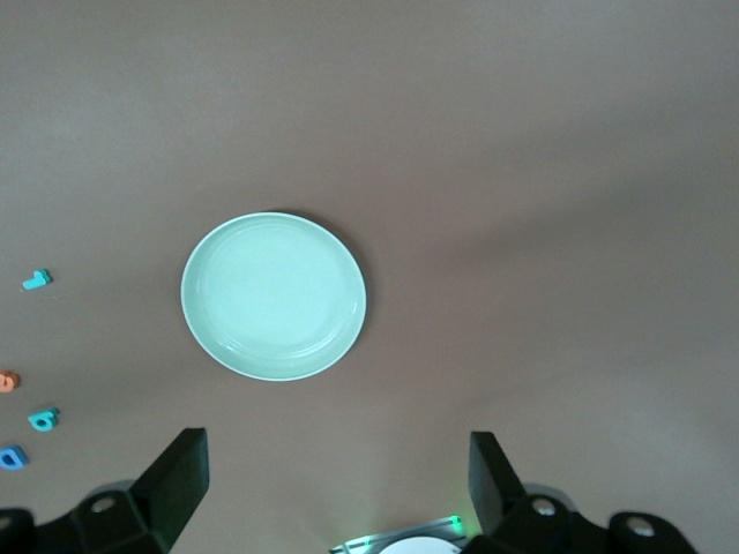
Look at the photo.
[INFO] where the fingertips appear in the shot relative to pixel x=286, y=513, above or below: above
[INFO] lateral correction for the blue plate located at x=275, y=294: left
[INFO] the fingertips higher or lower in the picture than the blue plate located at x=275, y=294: lower
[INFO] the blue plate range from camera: 50 cm
